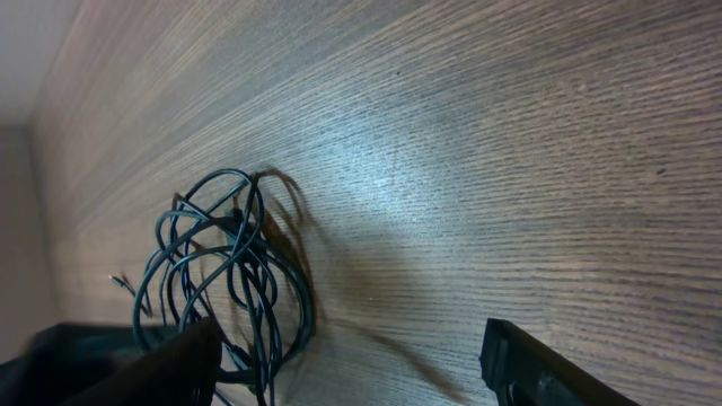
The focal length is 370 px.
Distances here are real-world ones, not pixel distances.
I'm wondering how far the spot at pixel (600, 235) is from the spot at pixel (440, 343). 8.4 cm.
I'm wondering how far the spot at pixel (415, 69) is from the spot at pixel (425, 308). 11.0 cm.
I'm wondering how far the spot at pixel (117, 150) is from the spot at pixel (528, 95). 45.4 cm.
distance camera the spot at pixel (68, 45) 51.4 cm.
What distance separates the spot at pixel (440, 343) from the camera? 17.0 cm.
